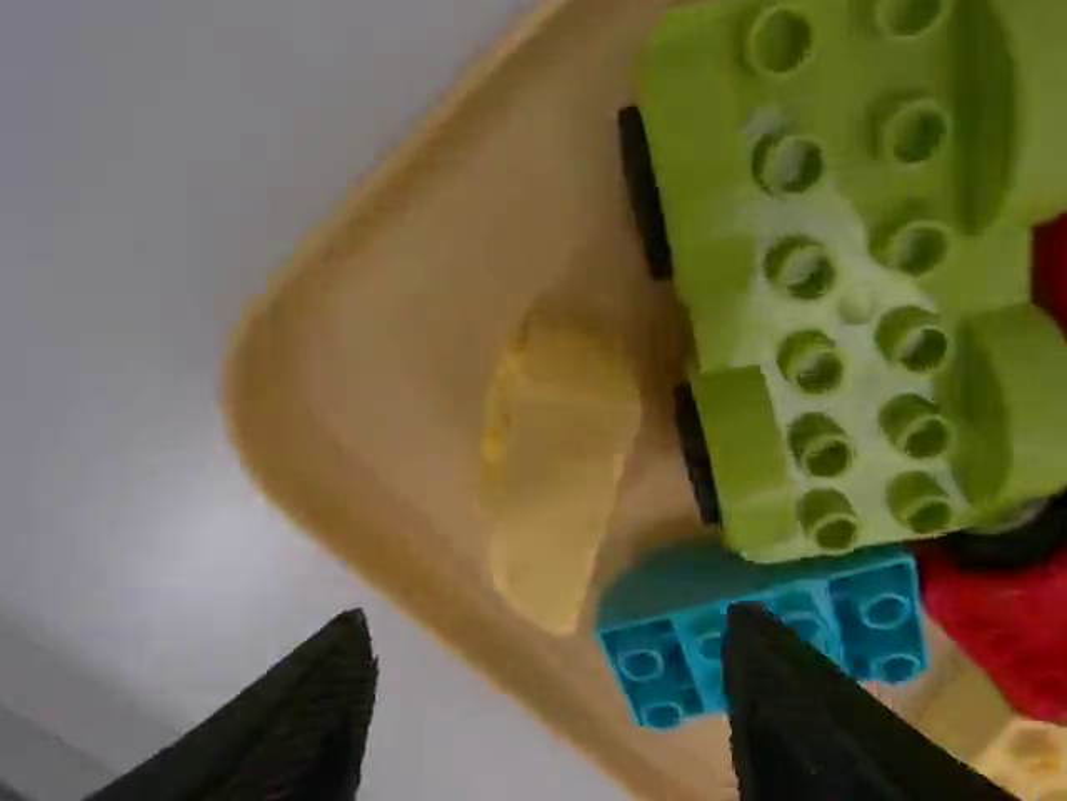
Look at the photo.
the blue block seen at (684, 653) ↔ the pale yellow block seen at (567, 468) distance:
2.3 inches
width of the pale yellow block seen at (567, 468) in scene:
1.0 inches
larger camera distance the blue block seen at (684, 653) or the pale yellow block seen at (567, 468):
the blue block
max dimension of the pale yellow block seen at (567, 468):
2.0 inches
